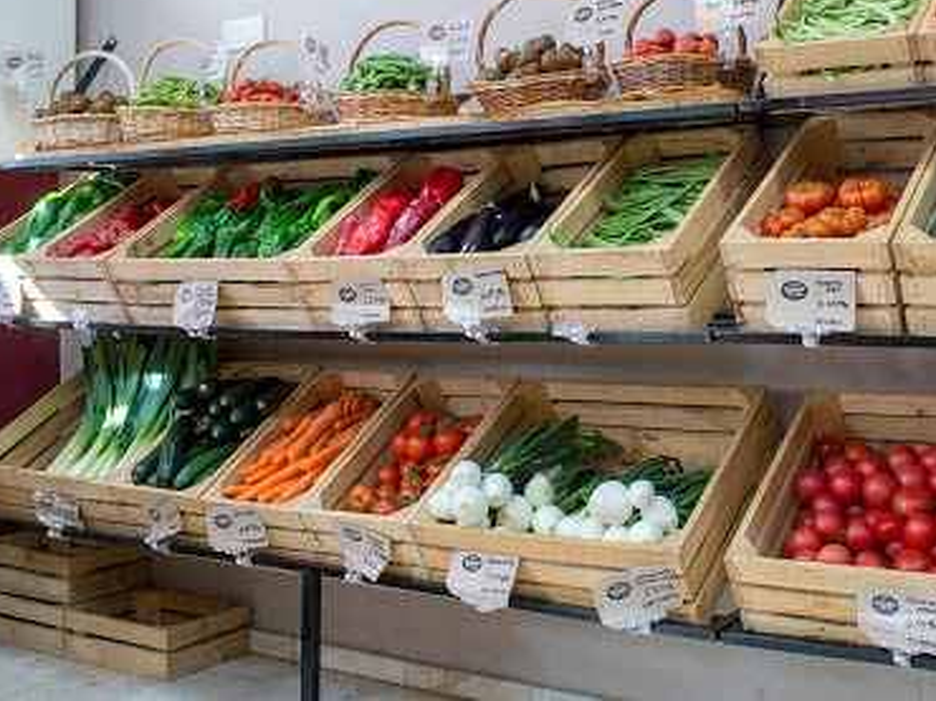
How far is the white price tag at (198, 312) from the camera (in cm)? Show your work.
Edge pixels: (196, 280), (196, 336)
True span: about 17.1 cm
Apparent span = 336 - 280 = 56 px
Focal length: about 1150 px
Distance = focal length * true span / apparent span = 1150 * 17.1 / 56 = 351.2 cm
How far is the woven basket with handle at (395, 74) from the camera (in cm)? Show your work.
Edge pixels: (331, 99), (461, 99)
True span: about 38.1 cm
Apparent span = 461 - 331 = 130 px
Distance = focal length * true span / apparent span = 1150 * 38.1 / 130 = 337.0 cm
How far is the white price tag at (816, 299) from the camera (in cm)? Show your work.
Edge pixels: (765, 303), (856, 303)
True span: about 20.0 cm
Apparent span = 856 - 765 = 91 px
Distance = focal length * true span / apparent span = 1150 * 20.0 / 91 = 252.7 cm
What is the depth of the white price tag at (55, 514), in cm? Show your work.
Edge pixels: (34, 514), (79, 514)
True span: about 15.2 cm
Apparent span = 79 - 34 = 45 px
Distance = focal length * true span / apparent span = 1150 * 15.2 / 45 = 388.4 cm
